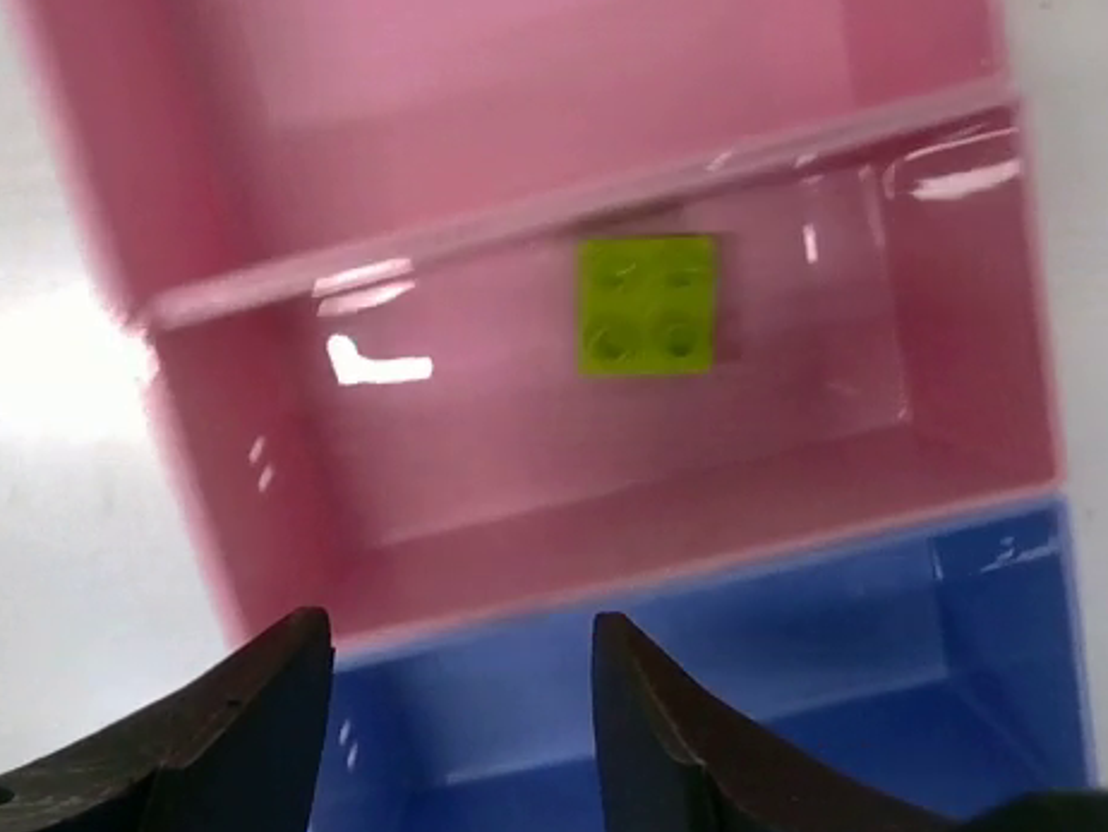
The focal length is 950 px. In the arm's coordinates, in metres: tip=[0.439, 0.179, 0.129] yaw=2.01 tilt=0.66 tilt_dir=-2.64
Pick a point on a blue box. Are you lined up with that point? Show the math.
Blue box: pixel (912, 655)
Spot straight below the gripper: (495, 500)
Gap right in the image ≈ 0.116 m
Gap up in the image ≈ -0.043 m
Image right, in the arm's axes = (cos(yaw), sin(yaw)) = (cos(2.01), sin(2.01)) = (-0.425, 0.905)
Image up, in the arm's axes = (-sin(yaw), cos(yaw)) = (-0.905, -0.425)
Move = gap right × image right + gap up × image up = 0.116 × (-0.425, 0.905) + (-0.043) × (-0.905, -0.425) = (-0.010, 0.123) m
Goal = tip + move = (0.439, 0.179) + (-0.010, 0.123) = (0.429, 0.302) m
Distance to move = √((-0.010)² + 0.123²) = 0.123 m
Lined up (within 0.02 m)? 0.123 ≥ 0.02, so no
